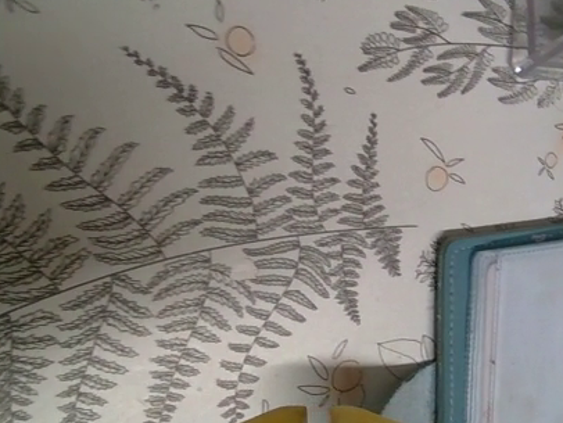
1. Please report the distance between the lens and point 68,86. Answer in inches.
Around 4.8 inches.
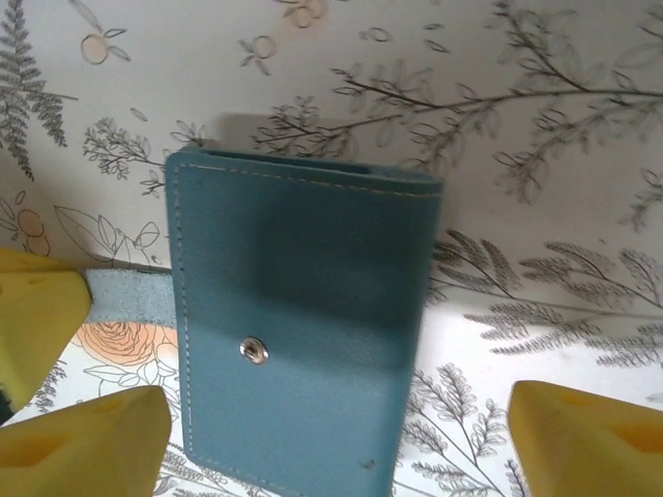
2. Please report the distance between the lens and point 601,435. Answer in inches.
Around 2.6 inches.
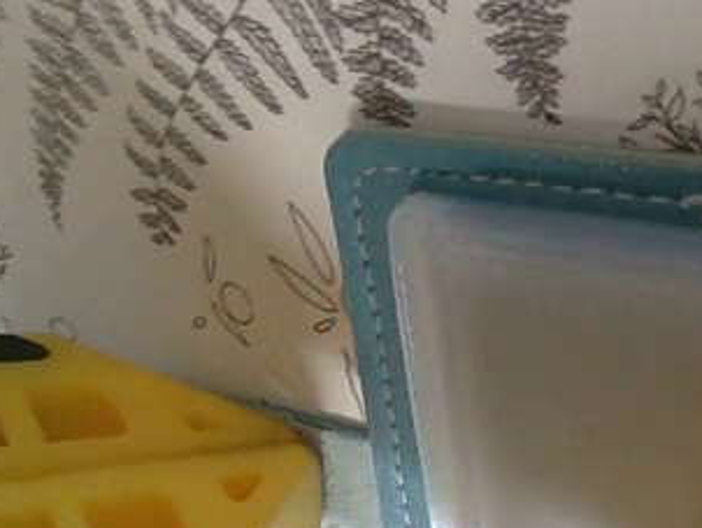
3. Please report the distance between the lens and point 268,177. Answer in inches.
Around 4.3 inches.
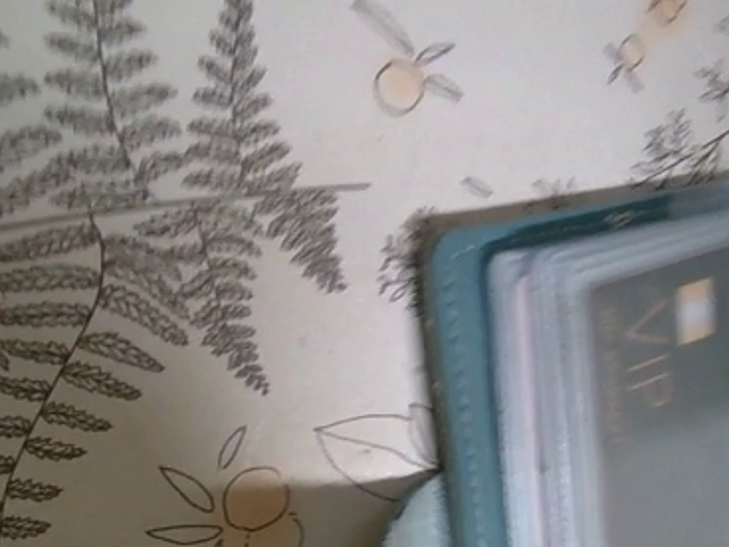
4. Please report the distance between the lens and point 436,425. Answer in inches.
Around 5.1 inches.
